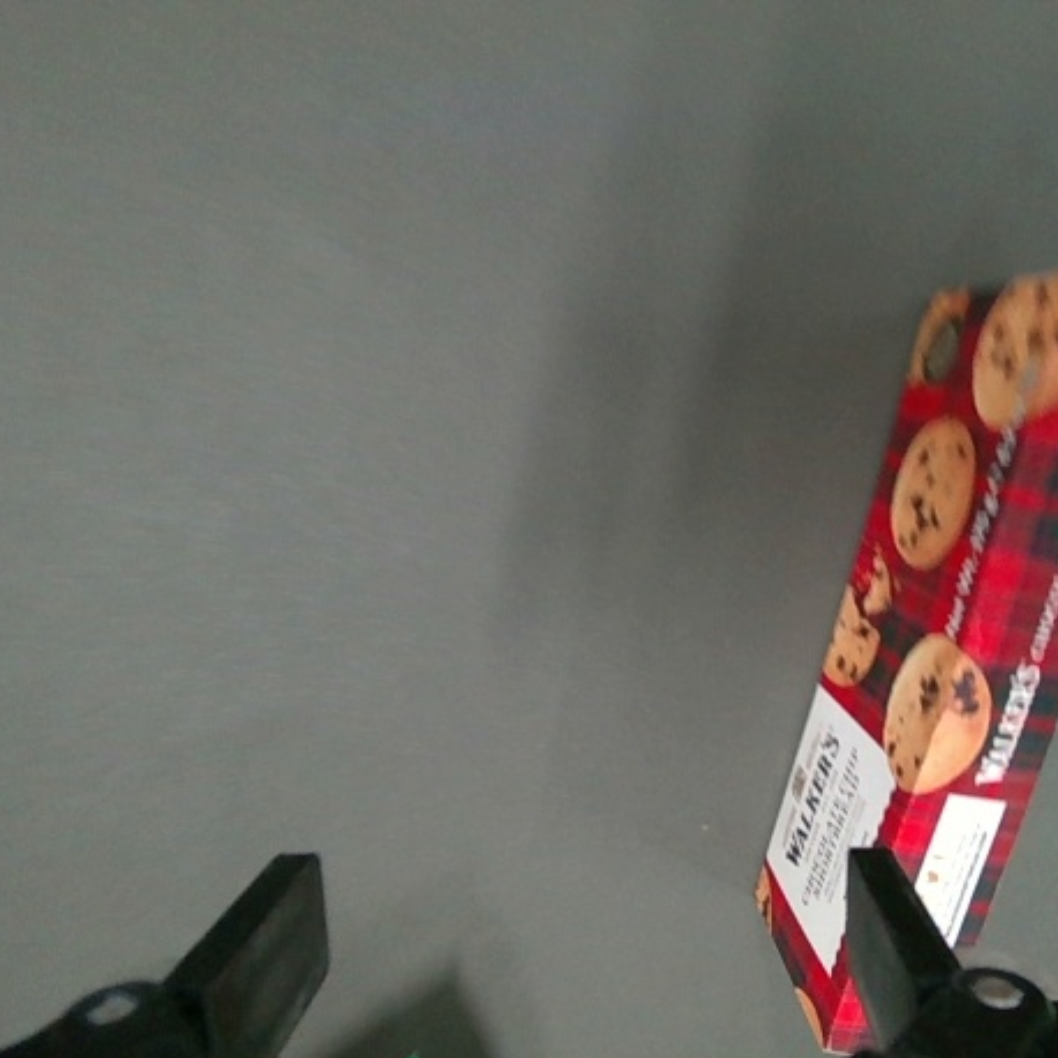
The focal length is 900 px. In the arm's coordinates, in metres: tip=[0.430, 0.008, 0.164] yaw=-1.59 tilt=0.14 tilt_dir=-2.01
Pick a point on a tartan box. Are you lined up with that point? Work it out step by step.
Tartan box: at (985, 624)
Where the gripper would land: (549, 621)
Error right in the image ≈ 0.114 m
Error up in the image ≈ 0.018 m
Image right, in the arm's axes = (cos(yaw), sin(yaw)) = (cos(-1.59), sin(-1.59)) = (-0.019, -1.000)
Image up, in the arm's axes = (-sin(yaw), cos(yaw)) = (1.000, -0.019)
Move = error right × image right + error up × image up = 0.114 × (-0.019, -1.000) + 0.018 × (1.000, -0.019) = (0.016, -0.114) m
Goal = tip + move = (0.430, 0.008) + (0.016, -0.114) = (0.446, -0.106) m
Distance to move = √(0.016² + (-0.114)²) = 0.115 m
Lined up (within 0.02 m)? 0.115 ≥ 0.02, so no
